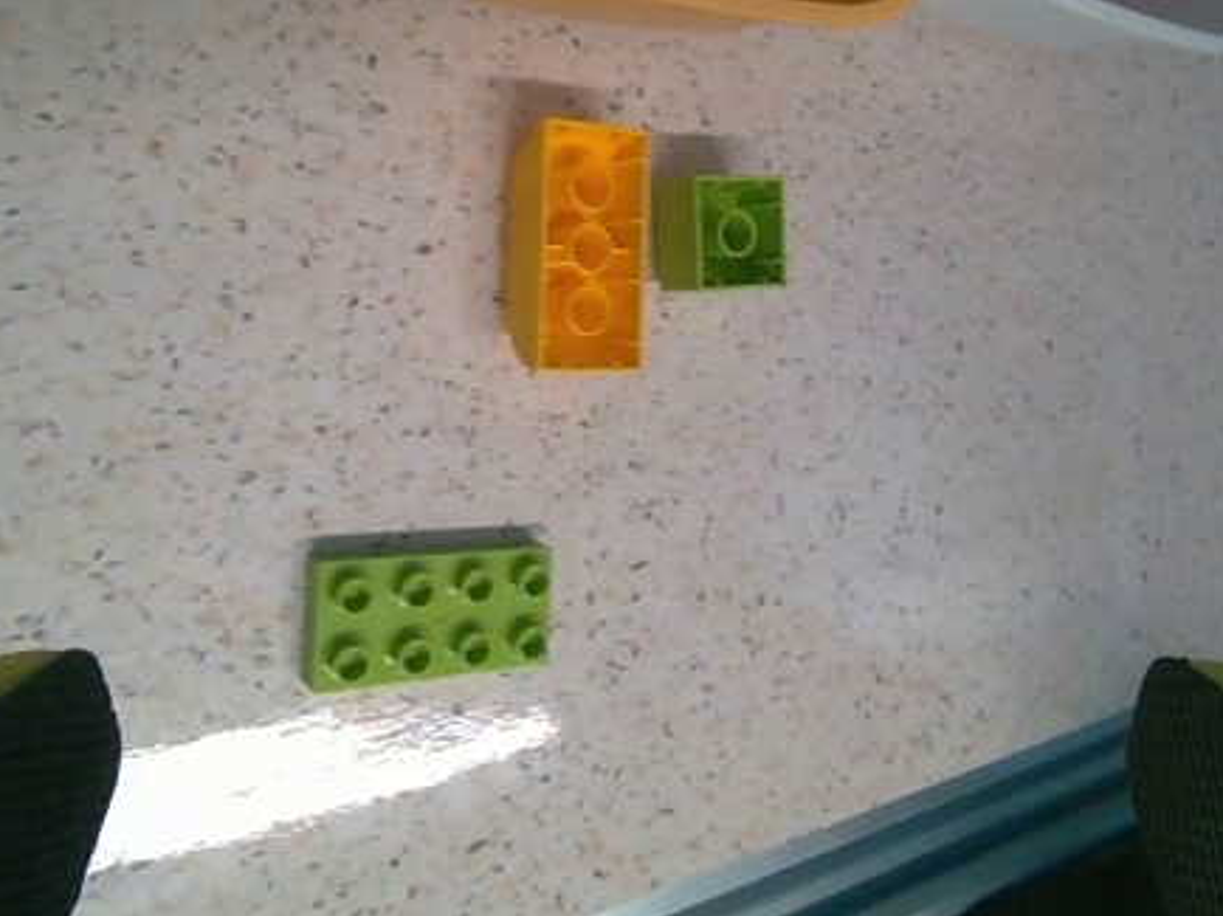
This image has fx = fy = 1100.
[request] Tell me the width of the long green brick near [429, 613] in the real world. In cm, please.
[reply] 3.2 cm
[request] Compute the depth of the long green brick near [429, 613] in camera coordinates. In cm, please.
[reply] 27.0 cm
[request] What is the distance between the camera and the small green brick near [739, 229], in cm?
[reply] 31.1 cm
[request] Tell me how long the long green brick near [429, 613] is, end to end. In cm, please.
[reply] 6.3 cm
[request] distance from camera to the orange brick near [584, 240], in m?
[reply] 0.287 m
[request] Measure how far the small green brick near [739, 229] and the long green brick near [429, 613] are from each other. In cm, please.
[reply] 13.3 cm
